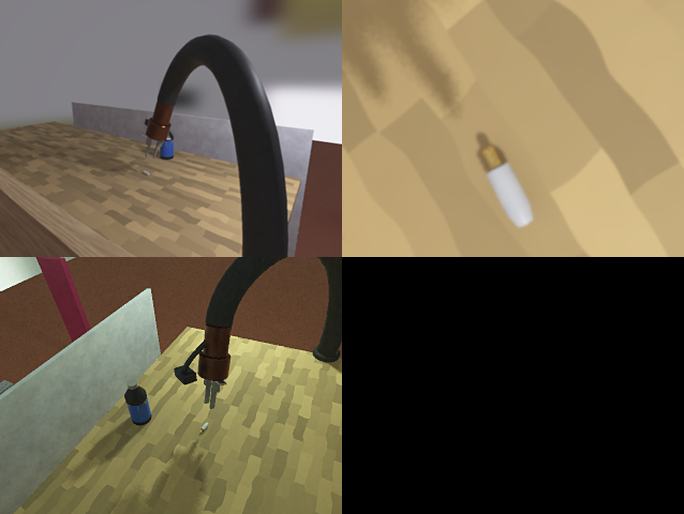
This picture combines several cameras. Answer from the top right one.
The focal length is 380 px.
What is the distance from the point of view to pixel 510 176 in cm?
18.1

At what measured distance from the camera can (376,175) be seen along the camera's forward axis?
0.20 metres

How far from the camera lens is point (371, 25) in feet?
0.67

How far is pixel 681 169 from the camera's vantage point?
0.18 meters

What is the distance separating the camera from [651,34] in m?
0.18

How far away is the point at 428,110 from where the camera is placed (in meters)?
0.20
